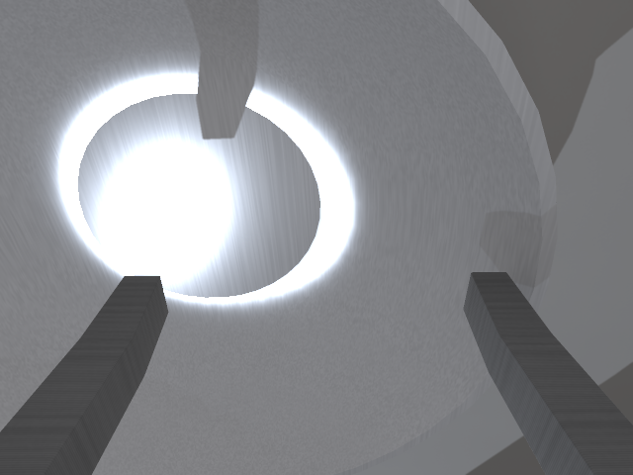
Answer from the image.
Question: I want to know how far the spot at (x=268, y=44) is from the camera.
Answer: 0.106 metres

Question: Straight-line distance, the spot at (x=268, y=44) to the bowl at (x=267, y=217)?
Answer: 0.051 metres

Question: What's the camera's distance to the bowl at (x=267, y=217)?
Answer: 0.140 metres

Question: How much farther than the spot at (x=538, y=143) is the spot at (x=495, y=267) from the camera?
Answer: 0.030 metres

